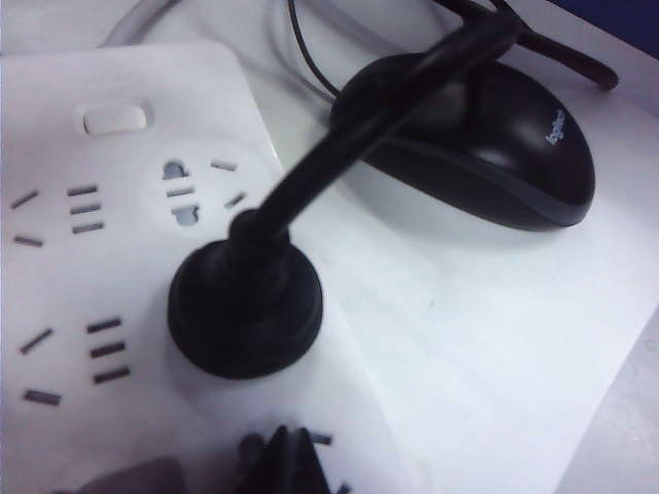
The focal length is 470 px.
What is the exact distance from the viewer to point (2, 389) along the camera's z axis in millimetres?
100

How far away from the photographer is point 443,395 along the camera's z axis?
138mm

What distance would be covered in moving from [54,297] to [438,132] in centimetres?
12.2

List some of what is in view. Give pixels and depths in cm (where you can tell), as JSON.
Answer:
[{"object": "white socket", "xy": [94, 258], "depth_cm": 11.7}, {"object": "mouse", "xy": [494, 144], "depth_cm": 15.5}, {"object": "black plug", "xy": [245, 310]}]

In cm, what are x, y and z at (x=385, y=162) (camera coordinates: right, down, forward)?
(1.8, -3.2, 17.3)

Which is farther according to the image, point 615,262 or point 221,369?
point 615,262

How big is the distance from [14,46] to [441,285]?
17.8 cm

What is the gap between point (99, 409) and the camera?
101 mm

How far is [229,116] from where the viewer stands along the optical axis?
0.484 ft

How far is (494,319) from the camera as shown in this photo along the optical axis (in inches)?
6.05

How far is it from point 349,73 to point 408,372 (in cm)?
12.5

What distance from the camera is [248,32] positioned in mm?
198

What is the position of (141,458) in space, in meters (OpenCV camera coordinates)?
(-0.041, 0.044, 0.099)

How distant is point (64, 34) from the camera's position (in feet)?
0.589

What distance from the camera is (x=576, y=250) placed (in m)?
0.174

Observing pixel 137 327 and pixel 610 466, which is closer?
pixel 137 327

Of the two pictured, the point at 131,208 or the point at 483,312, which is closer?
the point at 131,208

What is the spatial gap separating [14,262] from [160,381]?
0.046 m
